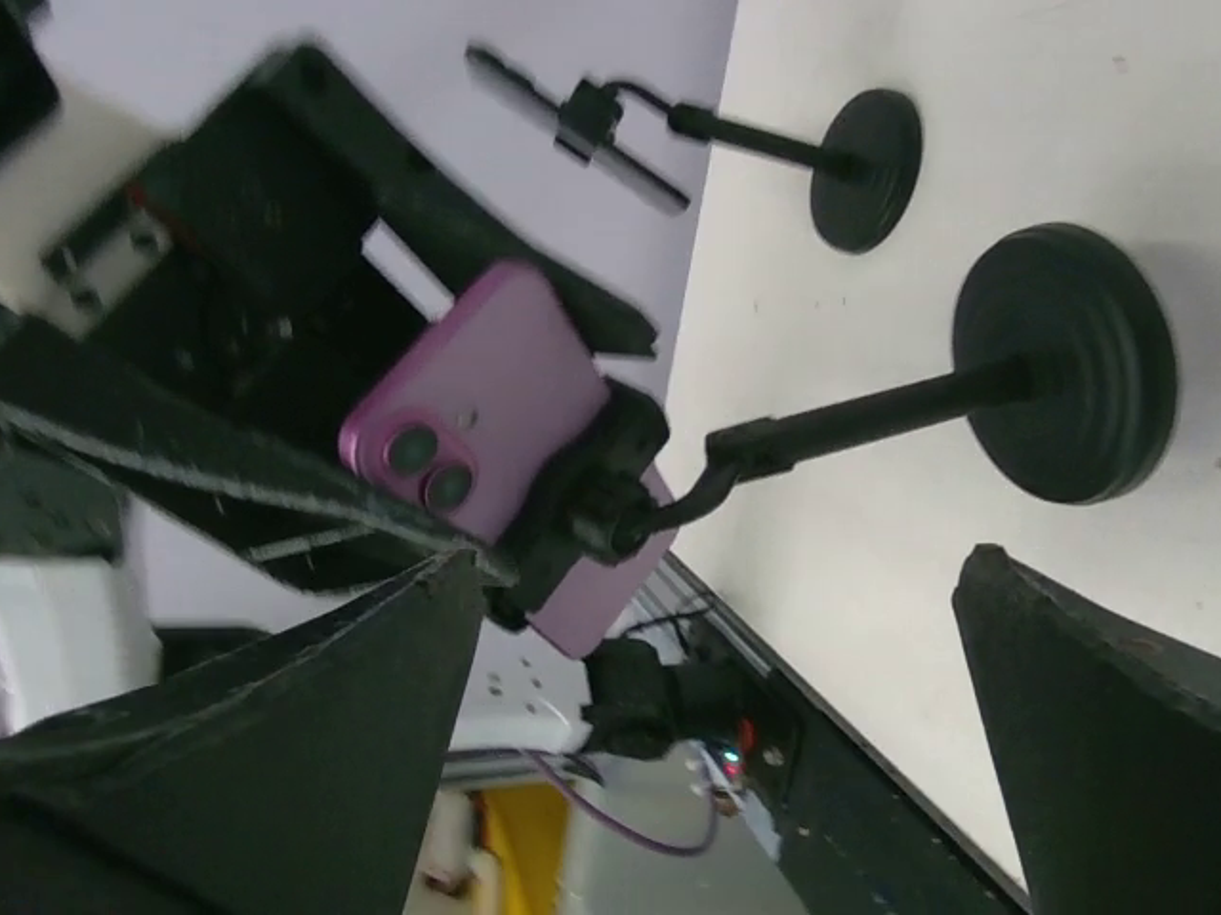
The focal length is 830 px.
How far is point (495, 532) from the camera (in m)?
0.232
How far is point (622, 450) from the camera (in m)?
0.256
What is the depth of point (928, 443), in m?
0.501
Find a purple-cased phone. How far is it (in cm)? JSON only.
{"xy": [485, 399], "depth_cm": 21.9}
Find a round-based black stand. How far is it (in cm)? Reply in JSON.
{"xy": [1059, 304], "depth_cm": 30.3}
